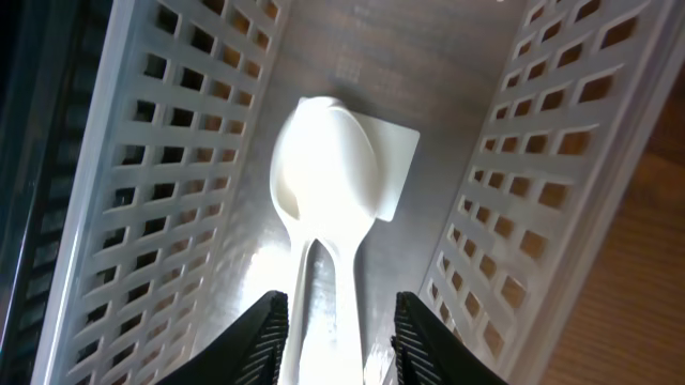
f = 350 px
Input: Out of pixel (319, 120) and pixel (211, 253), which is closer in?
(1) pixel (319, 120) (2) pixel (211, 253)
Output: 1
